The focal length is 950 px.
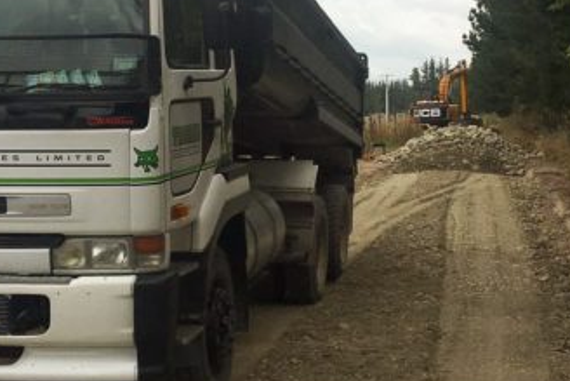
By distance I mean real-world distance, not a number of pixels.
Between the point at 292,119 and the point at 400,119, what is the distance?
32032mm

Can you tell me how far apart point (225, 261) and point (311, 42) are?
10.2 ft

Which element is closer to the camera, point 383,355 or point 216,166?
point 216,166

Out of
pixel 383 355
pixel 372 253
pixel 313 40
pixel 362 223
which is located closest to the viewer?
pixel 383 355

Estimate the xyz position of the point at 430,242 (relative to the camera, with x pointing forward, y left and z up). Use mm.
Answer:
(12435, -1873, -678)

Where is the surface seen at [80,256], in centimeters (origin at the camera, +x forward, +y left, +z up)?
(459, 100, -32)

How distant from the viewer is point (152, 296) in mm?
4563

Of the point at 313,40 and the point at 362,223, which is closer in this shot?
the point at 313,40

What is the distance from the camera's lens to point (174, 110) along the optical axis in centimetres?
486

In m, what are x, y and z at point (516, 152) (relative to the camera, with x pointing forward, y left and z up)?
(26.14, -6.24, 1.02)

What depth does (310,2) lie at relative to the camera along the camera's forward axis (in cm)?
821

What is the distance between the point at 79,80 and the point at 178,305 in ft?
4.06

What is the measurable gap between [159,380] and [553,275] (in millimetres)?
5848

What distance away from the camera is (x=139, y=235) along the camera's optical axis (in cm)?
460

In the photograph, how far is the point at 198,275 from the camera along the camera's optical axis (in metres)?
5.11

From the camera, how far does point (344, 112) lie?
10.2 meters

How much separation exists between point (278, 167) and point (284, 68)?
1.41m

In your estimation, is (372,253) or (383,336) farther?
(372,253)

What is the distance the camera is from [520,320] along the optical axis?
8061mm

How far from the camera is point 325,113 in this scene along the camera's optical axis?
28.9ft

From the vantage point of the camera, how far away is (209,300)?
17.7 feet

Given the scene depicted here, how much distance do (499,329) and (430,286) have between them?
1811 mm

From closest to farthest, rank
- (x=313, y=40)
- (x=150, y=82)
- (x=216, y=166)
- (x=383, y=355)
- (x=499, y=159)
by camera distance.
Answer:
(x=150, y=82) → (x=216, y=166) → (x=383, y=355) → (x=313, y=40) → (x=499, y=159)
